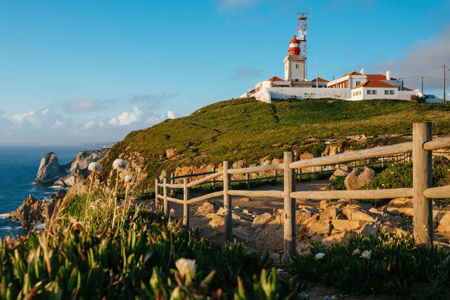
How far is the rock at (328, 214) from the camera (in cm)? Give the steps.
Endpoints: (320, 214), (337, 212)
True size: about 33.4 cm
Size in the image = sqrt((337 - 320)^2 + (214 - 212)^2) = 17 px
Focal length: about 300 px
Distance from the camera = focal length * true size / size in the image = 300 * 33.4 / 17 = 589.4 cm
